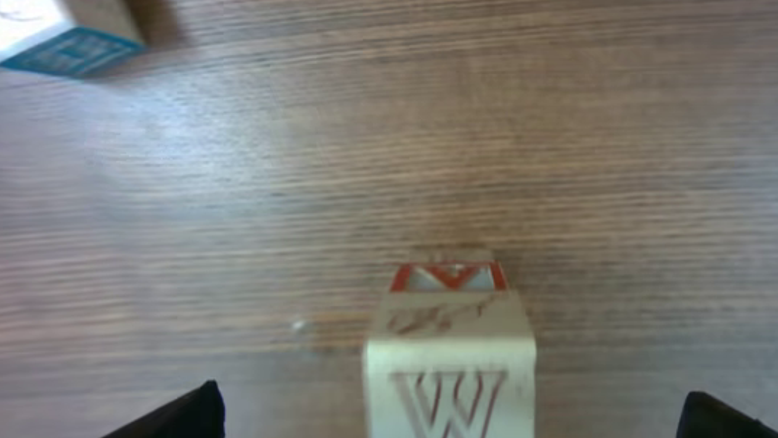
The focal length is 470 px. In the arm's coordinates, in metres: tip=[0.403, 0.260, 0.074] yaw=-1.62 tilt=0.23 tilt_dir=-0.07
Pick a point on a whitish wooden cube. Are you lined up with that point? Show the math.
Whitish wooden cube: at (450, 345)
Spot straight below the gripper: (450, 414)
Offset right in the picture ≈ 0.000 m
Offset up in the picture ≈ 0.018 m
Picture right, in the arm's axes = (cos(yaw), sin(yaw)) = (cos(-1.62), sin(-1.62)) = (-0.049, -0.999)
Picture up, in the arm's axes = (-sin(yaw), cos(yaw)) = (0.999, -0.049)
Move = offset right · picture right + offset up · picture up = 0.000 · (-0.049, -0.999) + 0.018 · (0.999, -0.049) = (0.018, -0.001) m
Goal = tip + move = (0.403, 0.260) + (0.018, -0.001) = (0.421, 0.259) m
Length of the move = √(0.018² + (-0.001)²) = 0.018 m
Lined up (within 0.02 m)? 0.018 < 0.02, so yes
